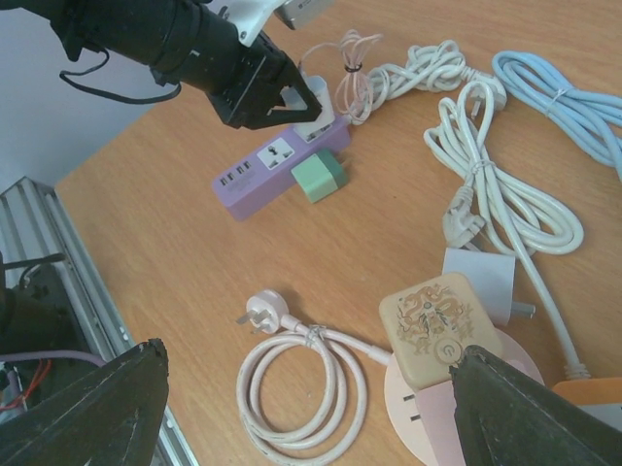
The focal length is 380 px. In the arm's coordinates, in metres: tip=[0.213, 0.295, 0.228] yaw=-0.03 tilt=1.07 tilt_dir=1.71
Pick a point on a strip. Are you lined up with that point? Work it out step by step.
Strip: pixel (267, 170)
Going straight down, the gripper lands at: (399, 442)
Error right in the picture ≈ -0.102 m
Error up in the picture ≈ 0.251 m
Picture right, in the arm's axes = (cos(yaw), sin(yaw)) = (cos(-0.03), sin(-0.03)) = (1.000, -0.030)
Picture up, in the arm's axes = (-sin(yaw), cos(yaw)) = (0.030, 1.000)
Move = error right × picture right + error up × picture up = -0.102 × (1.000, -0.030) + 0.251 × (0.030, 1.000) = (-0.094, 0.254) m
Goal = tip + move = (0.213, 0.295) + (-0.094, 0.254) = (0.119, 0.549) m
Length of the move = √((-0.094)² + 0.254²) = 0.271 m
Lined up (within 0.02 m)? 0.271 ≥ 0.02, so no
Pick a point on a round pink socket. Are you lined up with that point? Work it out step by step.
Round pink socket: pixel (403, 405)
Going straight down, the gripper lands at: (399, 442)
Error right in the picture ≈ 0.008 m
Error up in the picture ≈ 0.020 m
Picture right, in the arm's axes = (cos(yaw), sin(yaw)) = (cos(-0.03), sin(-0.03)) = (1.000, -0.030)
Picture up, in the arm's axes = (-sin(yaw), cos(yaw)) = (0.030, 1.000)
Move = error right × picture right + error up × picture up = 0.008 × (1.000, -0.030) + 0.020 × (0.030, 1.000) = (0.009, 0.020) m
Goal = tip + move = (0.213, 0.295) + (0.009, 0.020) = (0.222, 0.315) m
Length of the move = √(0.009² + 0.020²) = 0.022 m
Lined up (within 0.02 m)? 0.022 ≥ 0.02, so no
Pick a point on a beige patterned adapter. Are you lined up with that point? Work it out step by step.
Beige patterned adapter: pixel (437, 325)
Going straight down, the gripper lands at: (399, 442)
Error right in the picture ≈ 0.037 m
Error up in the picture ≈ 0.051 m
Picture right, in the arm's axes = (cos(yaw), sin(yaw)) = (cos(-0.03), sin(-0.03)) = (1.000, -0.030)
Picture up, in the arm's axes = (-sin(yaw), cos(yaw)) = (0.030, 1.000)
Move = error right × picture right + error up × picture up = 0.037 × (1.000, -0.030) + 0.051 × (0.030, 1.000) = (0.039, 0.050) m
Goal = tip + move = (0.213, 0.295) + (0.039, 0.050) = (0.252, 0.345) m
Length of the move = √(0.039² + 0.050²) = 0.063 m
Lined up (within 0.02 m)? 0.063 ≥ 0.02, so no
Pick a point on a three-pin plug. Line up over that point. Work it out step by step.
Three-pin plug: pixel (260, 311)
Going straight down, the gripper lands at: (399, 442)
Error right in the picture ≈ -0.101 m
Error up in the picture ≈ 0.099 m
Picture right, in the arm's axes = (cos(yaw), sin(yaw)) = (cos(-0.03), sin(-0.03)) = (1.000, -0.030)
Picture up, in the arm's axes = (-sin(yaw), cos(yaw)) = (0.030, 1.000)
Move = error right × picture right + error up × picture up = -0.101 × (1.000, -0.030) + 0.099 × (0.030, 1.000) = (-0.098, 0.102) m
Goal = tip + move = (0.213, 0.295) + (-0.098, 0.102) = (0.115, 0.397) m
Length of the move = √((-0.098)² + 0.102²) = 0.141 m
Already lined up (within 0.02 m)? 0.141 ≥ 0.02, so no
